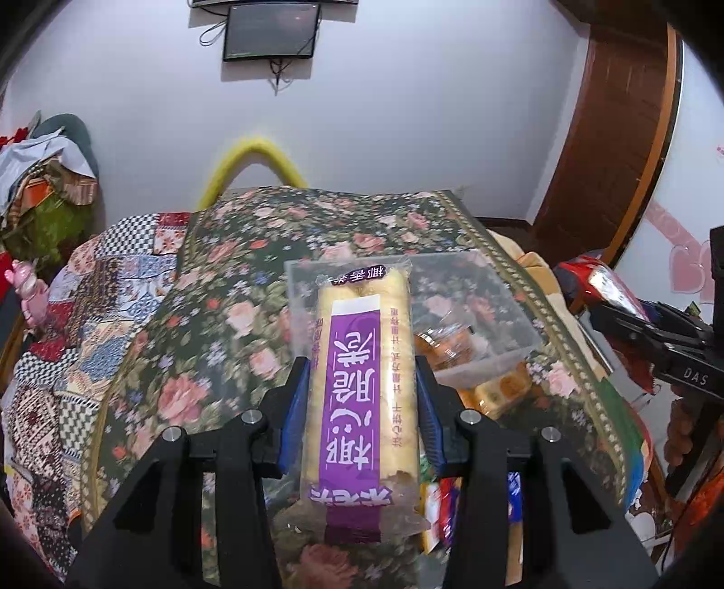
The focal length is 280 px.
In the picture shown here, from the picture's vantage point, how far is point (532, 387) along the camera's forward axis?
28.6 cm

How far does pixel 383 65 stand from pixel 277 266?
49.18 inches

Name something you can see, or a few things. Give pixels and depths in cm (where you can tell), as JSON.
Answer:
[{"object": "clear plastic box", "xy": [489, 317]}, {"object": "purple label", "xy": [360, 385], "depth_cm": 9.5}, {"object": "floral bed cover", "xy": [204, 345], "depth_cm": 27.7}]

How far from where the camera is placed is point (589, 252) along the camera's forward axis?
4.569ft

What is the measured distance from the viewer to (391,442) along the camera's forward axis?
0.08 metres

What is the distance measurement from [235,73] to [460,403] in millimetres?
1383

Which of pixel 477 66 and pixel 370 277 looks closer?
pixel 370 277

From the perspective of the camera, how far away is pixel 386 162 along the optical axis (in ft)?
4.62

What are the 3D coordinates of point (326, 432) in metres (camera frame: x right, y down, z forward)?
(-0.013, 0.048, 0.087)

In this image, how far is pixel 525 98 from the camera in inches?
49.87

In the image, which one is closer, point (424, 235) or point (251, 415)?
point (251, 415)

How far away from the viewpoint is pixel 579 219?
5.098ft

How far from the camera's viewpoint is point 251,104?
3.194ft

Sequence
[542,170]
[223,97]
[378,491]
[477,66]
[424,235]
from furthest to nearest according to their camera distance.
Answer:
[542,170], [477,66], [223,97], [424,235], [378,491]

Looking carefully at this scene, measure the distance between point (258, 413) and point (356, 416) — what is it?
0.03 meters

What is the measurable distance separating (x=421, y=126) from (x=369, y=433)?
5.177 feet

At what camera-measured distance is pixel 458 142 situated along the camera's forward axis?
1.43 m

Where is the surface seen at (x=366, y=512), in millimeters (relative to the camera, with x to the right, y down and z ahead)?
(1, 70, 69)
